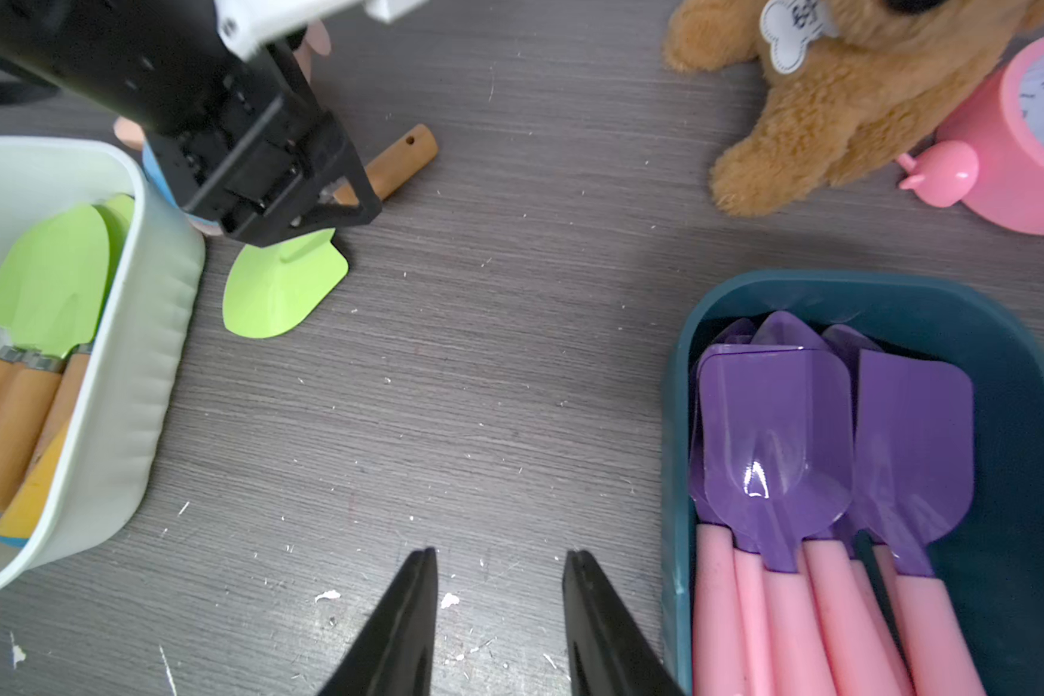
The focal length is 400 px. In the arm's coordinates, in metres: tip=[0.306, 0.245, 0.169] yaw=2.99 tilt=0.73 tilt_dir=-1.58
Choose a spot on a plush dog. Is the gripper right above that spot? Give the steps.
Plush dog: at (881, 81)
Spot straight below the gripper: (541, 498)
Offset right in the image: about 0.169 m
Offset up in the image: about 0.190 m
Image right, in the arm's axes = (cos(yaw), sin(yaw)) = (cos(2.99), sin(2.99)) = (-0.989, 0.151)
Image up, in the arm's axes = (-sin(yaw), cos(yaw)) = (-0.151, -0.989)
Move = offset right * image right + offset up * image up = 0.169 * (-0.989, 0.151) + 0.190 * (-0.151, -0.989) = (-0.196, -0.162) m
Goal = tip + move = (0.306, 0.245) + (-0.196, -0.162) = (0.110, 0.083) m
Length of the move = sqrt((-0.196)^2 + (-0.162)^2) = 0.254 m
Lined up (within 0.02 m)? 0.254 >= 0.02, so no
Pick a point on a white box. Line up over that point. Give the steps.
White box: at (143, 328)
Spot straight below the gripper: (541, 498)
Offset right in the image: about -0.238 m
Offset up in the image: about 0.091 m
Image right, in the arm's axes = (cos(yaw), sin(yaw)) = (cos(2.99), sin(2.99)) = (-0.989, 0.151)
Image up, in the arm's axes = (-sin(yaw), cos(yaw)) = (-0.151, -0.989)
Move = offset right * image right + offset up * image up = -0.238 * (-0.989, 0.151) + 0.091 * (-0.151, -0.989) = (0.222, -0.126) m
Goal = tip + move = (0.306, 0.245) + (0.222, -0.126) = (0.528, 0.119) m
Length of the move = sqrt(0.222^2 + (-0.126)^2) = 0.255 m
Lined up already (within 0.02 m)? 0.255 >= 0.02, so no
